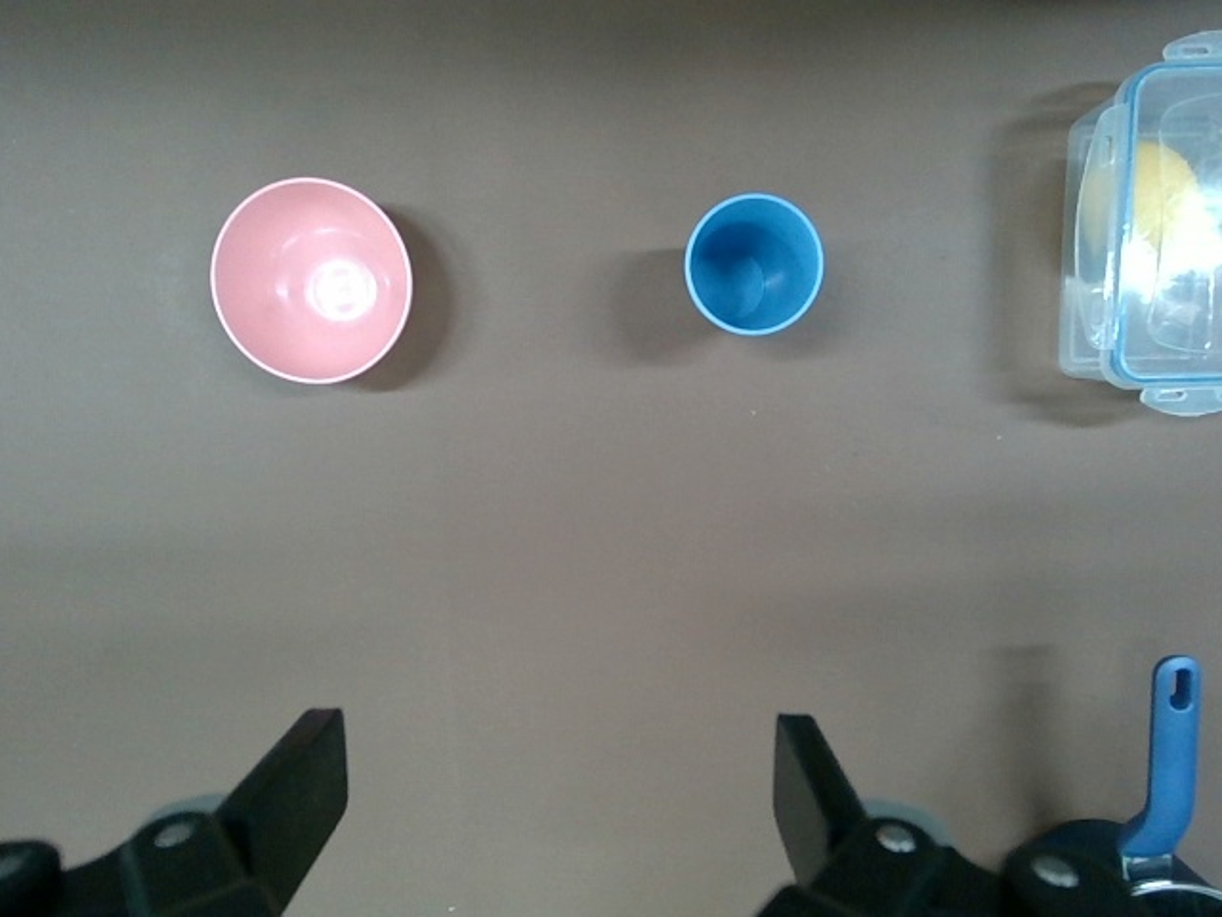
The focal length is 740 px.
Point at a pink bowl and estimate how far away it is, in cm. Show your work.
Pixel: (312, 268)
Edge pixels: (312, 178), (312, 383)
Size in pixels = 383 - 178 = 205 px
Actual size ≈ 13.6 cm
Distance from the camera = focal length · actual size / size in pixels = 740 · 13.6 / 205 = 49.1 cm
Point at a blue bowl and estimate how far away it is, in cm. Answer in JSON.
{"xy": [753, 262], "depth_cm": 53.5}
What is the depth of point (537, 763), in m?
0.59
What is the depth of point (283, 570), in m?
0.57
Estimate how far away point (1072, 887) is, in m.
0.09
